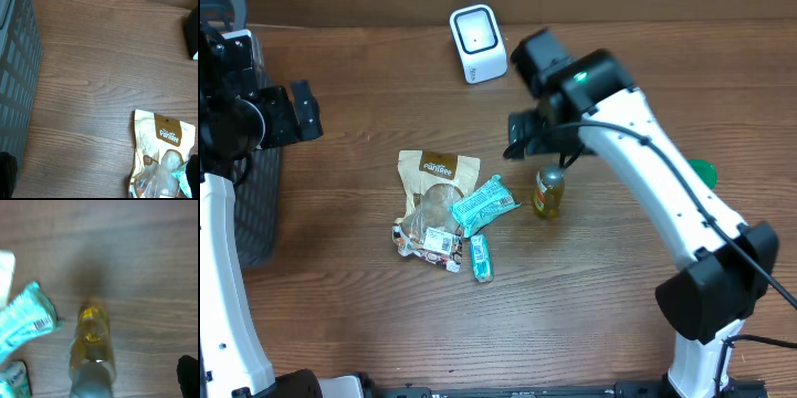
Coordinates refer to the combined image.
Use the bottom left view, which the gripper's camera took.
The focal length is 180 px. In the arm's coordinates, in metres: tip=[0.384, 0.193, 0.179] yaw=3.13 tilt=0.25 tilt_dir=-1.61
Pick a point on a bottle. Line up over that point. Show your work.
Bottle: at (92, 348)
Where the gripper would land: (92, 299)
Error right in the picture ≈ 0.000 m
Error up in the picture ≈ -0.021 m
Picture right, in the arm's axes = (cos(yaw), sin(yaw)) = (cos(3.13), sin(3.13)) = (-1.000, 0.012)
Picture up, in the arm's axes = (-sin(yaw), cos(yaw)) = (-0.012, -1.000)
Move = error right * picture right + error up * picture up = 0.000 * (-1.000, 0.012) + (-0.021) * (-0.012, -1.000) = (0.000, 0.021) m
New position = tip + move = (0.384, 0.193) + (0.000, 0.021) = (0.384, 0.214) m
Distance to move = sqrt(0.000^2 + 0.021^2) = 0.021 m
Already lined up (within 0.02 m)? 0.021 >= 0.02, so no
